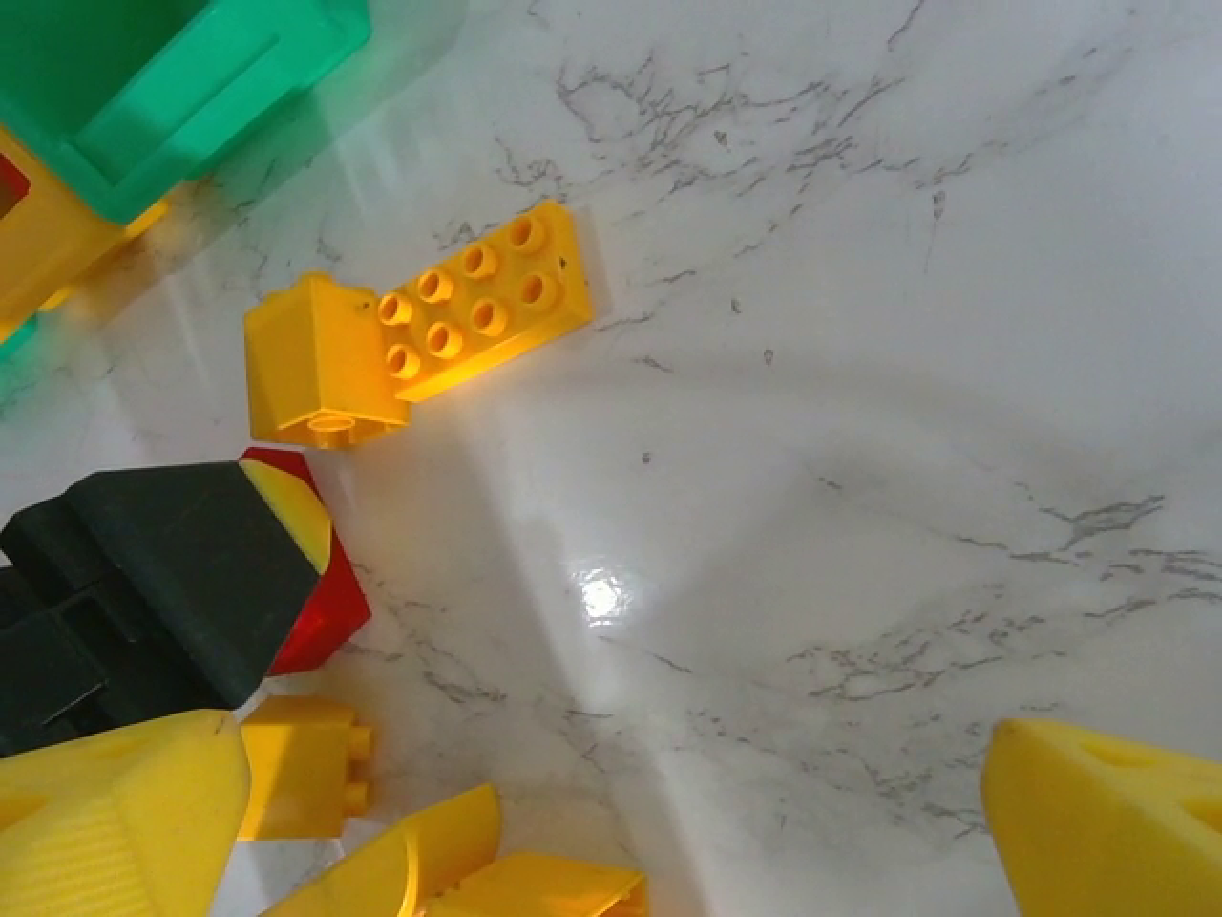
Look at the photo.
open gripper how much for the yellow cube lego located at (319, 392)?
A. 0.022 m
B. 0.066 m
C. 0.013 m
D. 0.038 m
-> D
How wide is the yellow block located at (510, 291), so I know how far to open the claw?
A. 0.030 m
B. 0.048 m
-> A
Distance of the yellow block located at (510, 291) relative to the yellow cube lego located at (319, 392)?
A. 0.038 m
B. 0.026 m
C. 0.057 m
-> C
